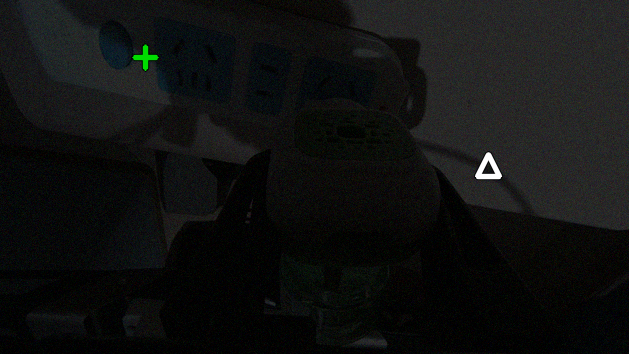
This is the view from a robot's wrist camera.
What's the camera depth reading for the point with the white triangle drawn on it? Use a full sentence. In this image, the depth of the point with the white triangle drawn on it is roughly 0.23 meters.
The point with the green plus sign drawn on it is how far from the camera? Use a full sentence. The point with the green plus sign drawn on it sits 0.15 meters from the camera.
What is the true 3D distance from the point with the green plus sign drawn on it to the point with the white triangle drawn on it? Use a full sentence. The vector from the point with the green plus sign drawn on it to the point with the white triangle drawn on it has a length of 0.23 meters.
